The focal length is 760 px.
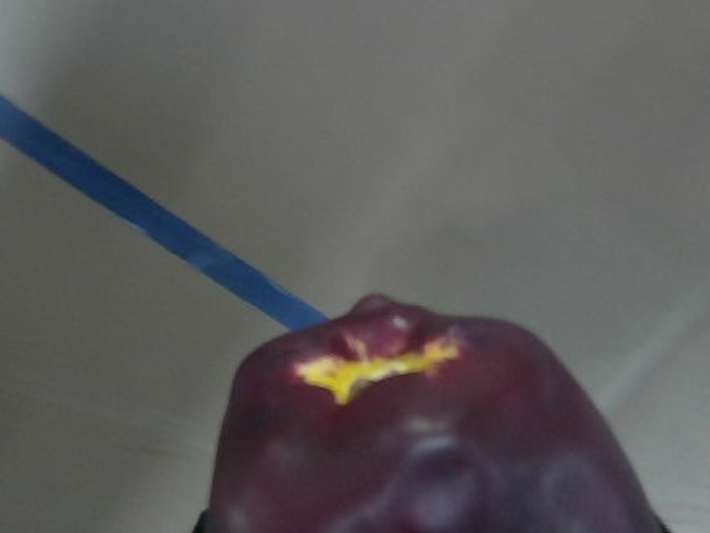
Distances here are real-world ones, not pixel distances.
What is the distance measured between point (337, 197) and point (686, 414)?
143mm

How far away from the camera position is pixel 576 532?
141mm

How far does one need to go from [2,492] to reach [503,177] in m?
0.18

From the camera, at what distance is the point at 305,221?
0.23 meters

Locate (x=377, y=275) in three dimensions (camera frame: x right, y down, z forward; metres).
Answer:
(0.007, 0.003, 0.232)

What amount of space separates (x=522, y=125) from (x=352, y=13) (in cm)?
5.9

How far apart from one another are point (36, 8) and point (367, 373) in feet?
0.44

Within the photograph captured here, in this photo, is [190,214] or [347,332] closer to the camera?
[347,332]

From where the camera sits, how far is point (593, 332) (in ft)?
0.81

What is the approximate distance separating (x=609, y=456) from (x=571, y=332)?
0.247 feet

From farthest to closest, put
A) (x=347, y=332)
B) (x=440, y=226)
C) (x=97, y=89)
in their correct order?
(x=440, y=226)
(x=97, y=89)
(x=347, y=332)

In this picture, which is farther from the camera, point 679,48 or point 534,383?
point 679,48

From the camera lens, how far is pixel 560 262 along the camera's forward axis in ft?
0.78

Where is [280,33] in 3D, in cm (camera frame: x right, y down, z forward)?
(-2.1, -6.4, 21.0)

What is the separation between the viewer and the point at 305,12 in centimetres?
20.9

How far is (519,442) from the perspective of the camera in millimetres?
151

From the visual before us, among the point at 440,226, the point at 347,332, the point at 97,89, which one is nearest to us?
the point at 347,332

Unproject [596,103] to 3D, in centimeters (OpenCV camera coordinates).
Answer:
(7.2, -4.8, 22.4)

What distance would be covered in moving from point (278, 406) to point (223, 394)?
90 mm

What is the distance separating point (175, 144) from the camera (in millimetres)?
215

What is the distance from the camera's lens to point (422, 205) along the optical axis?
8.97 inches

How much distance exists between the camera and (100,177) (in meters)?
0.22
